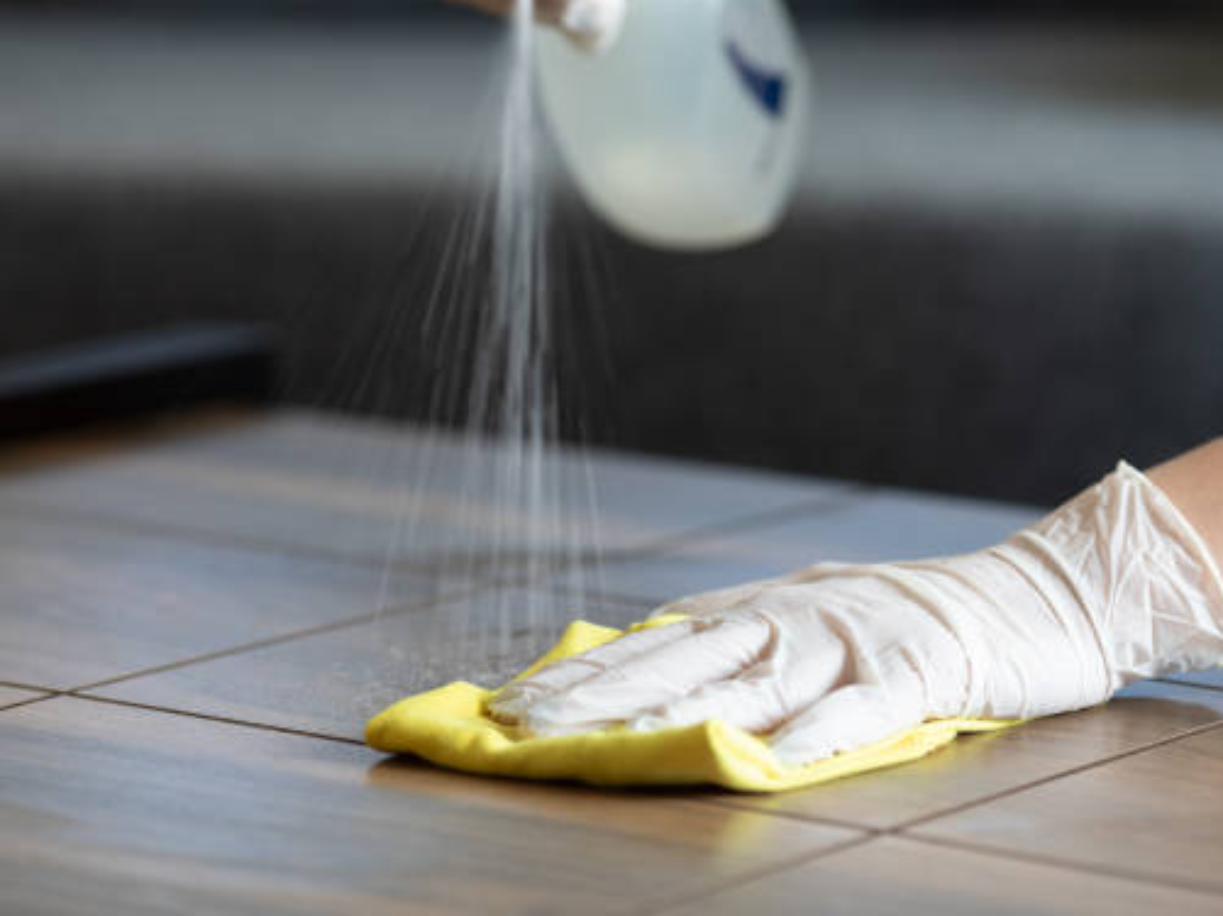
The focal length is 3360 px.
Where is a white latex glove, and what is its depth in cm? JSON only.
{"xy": [914, 633], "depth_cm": 101.0}
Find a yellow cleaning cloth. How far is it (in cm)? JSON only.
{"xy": [623, 751], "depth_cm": 95.1}
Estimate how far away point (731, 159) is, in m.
1.469
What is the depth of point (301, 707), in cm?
105.3
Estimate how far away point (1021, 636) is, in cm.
102.8
